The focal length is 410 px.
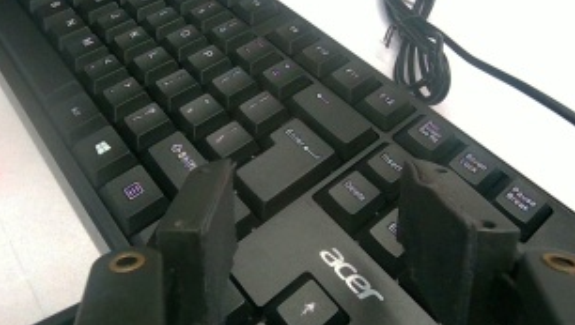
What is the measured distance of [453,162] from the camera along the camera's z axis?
0.480ft

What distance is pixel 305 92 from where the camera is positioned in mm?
165

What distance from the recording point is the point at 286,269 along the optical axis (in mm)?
127

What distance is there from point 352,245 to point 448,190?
5.5 cm

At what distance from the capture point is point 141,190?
139 millimetres

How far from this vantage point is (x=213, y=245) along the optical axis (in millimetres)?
77

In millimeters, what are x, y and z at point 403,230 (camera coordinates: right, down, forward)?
(27, 16, 97)

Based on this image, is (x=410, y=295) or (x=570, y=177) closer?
(x=410, y=295)

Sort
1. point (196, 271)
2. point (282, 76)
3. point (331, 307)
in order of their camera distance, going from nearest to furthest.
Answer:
point (196, 271)
point (331, 307)
point (282, 76)

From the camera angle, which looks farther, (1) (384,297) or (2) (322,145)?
(2) (322,145)

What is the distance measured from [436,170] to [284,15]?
0.135m

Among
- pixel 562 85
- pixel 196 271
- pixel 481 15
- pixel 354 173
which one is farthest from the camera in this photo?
pixel 481 15

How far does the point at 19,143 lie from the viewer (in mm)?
174

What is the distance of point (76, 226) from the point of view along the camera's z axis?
151mm

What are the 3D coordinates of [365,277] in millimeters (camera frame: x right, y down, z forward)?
(24, 35, 126)

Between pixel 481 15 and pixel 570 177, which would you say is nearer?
pixel 570 177

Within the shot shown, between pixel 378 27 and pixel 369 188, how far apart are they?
0.425 feet

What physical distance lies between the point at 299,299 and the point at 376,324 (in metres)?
0.023

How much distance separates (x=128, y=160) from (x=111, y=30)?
0.254 ft

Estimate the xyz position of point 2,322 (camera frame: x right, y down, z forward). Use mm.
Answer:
(-92, 52, 130)

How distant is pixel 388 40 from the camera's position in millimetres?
222

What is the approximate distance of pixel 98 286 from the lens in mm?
62

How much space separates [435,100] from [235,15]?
0.103 meters
